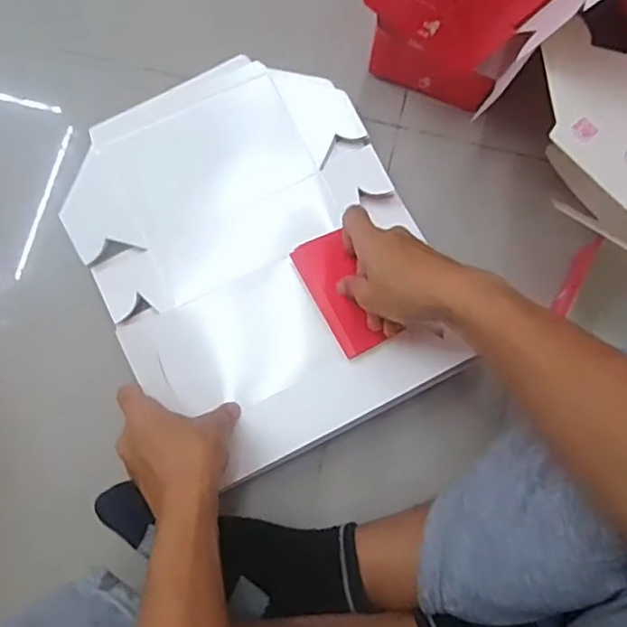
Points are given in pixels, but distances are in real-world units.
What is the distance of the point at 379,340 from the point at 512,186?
0.202 metres

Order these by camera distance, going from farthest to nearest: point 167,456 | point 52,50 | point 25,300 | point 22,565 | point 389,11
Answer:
point 52,50 > point 25,300 > point 22,565 > point 389,11 > point 167,456

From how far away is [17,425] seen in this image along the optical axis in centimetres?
66.7

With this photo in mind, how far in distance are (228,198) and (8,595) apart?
44.0cm

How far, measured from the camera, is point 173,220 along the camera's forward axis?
1.893 ft

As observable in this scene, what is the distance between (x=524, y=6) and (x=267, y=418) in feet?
1.272

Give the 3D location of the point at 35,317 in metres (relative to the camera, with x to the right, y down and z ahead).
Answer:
(-0.319, 0.005, 0.707)

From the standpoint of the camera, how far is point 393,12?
503 mm

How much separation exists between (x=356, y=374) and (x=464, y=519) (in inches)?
5.99

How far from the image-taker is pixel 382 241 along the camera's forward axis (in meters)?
0.496

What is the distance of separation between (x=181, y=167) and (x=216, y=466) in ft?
0.984

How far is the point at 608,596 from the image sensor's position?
38.8 cm

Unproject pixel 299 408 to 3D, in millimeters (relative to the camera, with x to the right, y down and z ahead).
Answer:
(-12, 81, 525)

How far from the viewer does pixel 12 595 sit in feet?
1.972

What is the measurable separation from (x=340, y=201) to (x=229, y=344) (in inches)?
6.46

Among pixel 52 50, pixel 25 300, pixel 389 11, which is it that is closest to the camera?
pixel 389 11

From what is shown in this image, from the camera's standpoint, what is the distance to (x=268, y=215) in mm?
575

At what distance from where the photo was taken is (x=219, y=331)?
0.552 m

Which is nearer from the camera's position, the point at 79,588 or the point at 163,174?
the point at 79,588

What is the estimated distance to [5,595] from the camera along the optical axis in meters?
0.595

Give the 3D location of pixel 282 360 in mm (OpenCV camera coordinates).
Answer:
(-28, 42, 545)

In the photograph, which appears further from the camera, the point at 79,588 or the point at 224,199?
the point at 224,199

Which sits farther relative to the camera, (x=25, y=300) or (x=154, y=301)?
(x=25, y=300)
